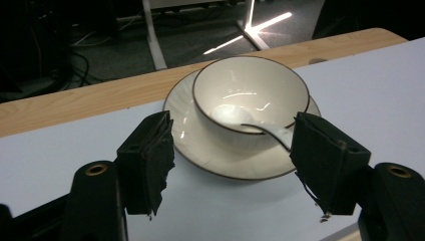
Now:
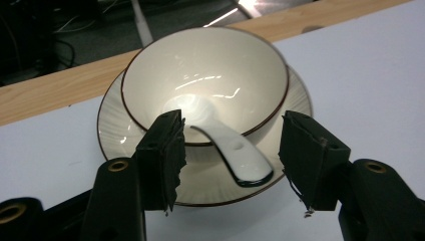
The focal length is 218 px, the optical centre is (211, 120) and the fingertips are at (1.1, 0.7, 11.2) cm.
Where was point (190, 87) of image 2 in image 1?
[231, 99]
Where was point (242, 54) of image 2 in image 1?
[272, 77]
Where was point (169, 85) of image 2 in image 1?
[218, 96]
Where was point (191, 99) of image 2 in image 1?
[232, 108]
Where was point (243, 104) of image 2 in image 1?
[270, 116]
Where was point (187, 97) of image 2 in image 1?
[229, 107]
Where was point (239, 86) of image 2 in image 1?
[269, 102]
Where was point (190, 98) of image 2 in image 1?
[231, 108]
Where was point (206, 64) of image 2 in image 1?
[246, 83]
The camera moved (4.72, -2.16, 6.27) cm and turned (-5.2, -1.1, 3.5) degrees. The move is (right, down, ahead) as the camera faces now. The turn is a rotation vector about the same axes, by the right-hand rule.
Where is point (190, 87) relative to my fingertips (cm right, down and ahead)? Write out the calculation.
In image 1: (231, 99)
Lens distortion: small
With the camera's turn undone = (231, 99) rotated by (5.2, 1.1, -3.5) degrees = (234, 77)
Parallax in x = 234 − 190 = 44 px
Pixels from centre = 234 − 211 = 23 px
Depth = (focal length × move right − pixels from centre × move ahead) ÷ parallax = (218 × 4.72 − 23 × 6.27) ÷ 44 = (1028.96 − 144.21) ÷ 44 = 884.75 ÷ 44 = 20.1 cm
Right of the camera = (x − centre x) × depth ÷ focal length = (190 − 211) × 20.1 ÷ 218 = -1.9 cm
Down from the camera = (y − centre y) × depth ÷ focal length = (87 − 120) × 20.1 ÷ 218 = -3.0 cm
From the fingertips = (right, down, depth) − fingertips = (-1.9, -3.0, 20.1) − (1.1, 0.7, 11.2) = (-3.0, -3.7, 8.9) cm
Would closing now pinch that exact spot? no
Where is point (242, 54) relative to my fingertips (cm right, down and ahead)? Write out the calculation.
In image 1: (272, 77)
Lens distortion: small
With the camera's turn undone = (272, 77) rotated by (5.2, 1.1, -3.5) degrees = (275, 52)
Parallax in x = 275 − 242 = 33 px
Pixels from centre = 275 − 211 = 64 px
Depth = (focal length × move right − pixels from centre × move ahead) ÷ parallax = (218 × 4.72 − 64 × 6.27) ÷ 33 = (1028.96 − 401.28) ÷ 33 = 627.68 ÷ 33 = 19.0 cm
Right of the camera = (x − centre x) × depth ÷ focal length = (242 − 211) × 19.0 ÷ 218 = 2.7 cm
Down from the camera = (y − centre y) × depth ÷ focal length = (54 − 120) × 19.0 ÷ 218 = -5.8 cm
From the fingertips = (right, down, depth) − fingertips = (2.7, -5.8, 19.0) − (1.1, 0.7, 11.2) = (1.6, -6.5, 7.8) cm
Would closing now pinch that exact spot? no
